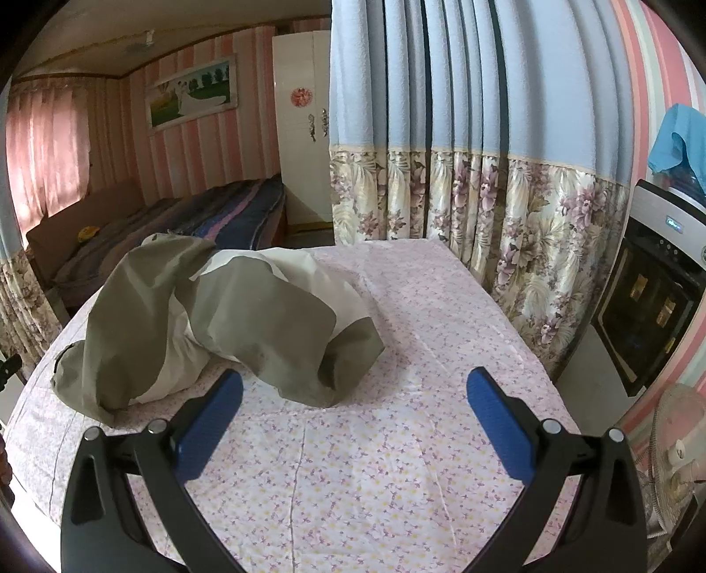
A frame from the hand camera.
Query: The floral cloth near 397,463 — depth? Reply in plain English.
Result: The floral cloth near 397,463 appears at a camera distance of 0.224 meters.
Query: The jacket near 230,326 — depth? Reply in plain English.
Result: The jacket near 230,326 appears at a camera distance of 0.239 meters.
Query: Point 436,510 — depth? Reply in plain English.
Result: Point 436,510 appears at a camera distance of 0.174 meters.
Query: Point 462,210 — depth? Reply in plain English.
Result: Point 462,210 appears at a camera distance of 0.635 meters.
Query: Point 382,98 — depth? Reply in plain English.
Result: Point 382,98 appears at a camera distance of 0.504 meters.
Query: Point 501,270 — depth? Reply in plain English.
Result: Point 501,270 appears at a camera distance of 0.665 meters.
